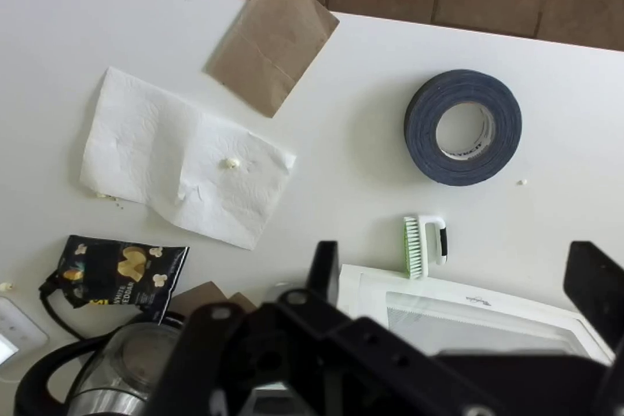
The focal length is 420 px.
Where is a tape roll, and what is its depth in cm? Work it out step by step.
Position in the image: (462, 126)
Edge pixels: (404, 127), (521, 127)
Span in pixels = 521 - 404 = 117 px
Actual span: about 15.9 cm
Depth = focal length * actual span / span in pixels = 420 * 15.9 / 117 = 57.1 cm
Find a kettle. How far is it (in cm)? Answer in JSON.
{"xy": [121, 369], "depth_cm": 60.7}
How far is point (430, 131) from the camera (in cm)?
58.2
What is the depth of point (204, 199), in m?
0.639
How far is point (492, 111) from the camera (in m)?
0.569
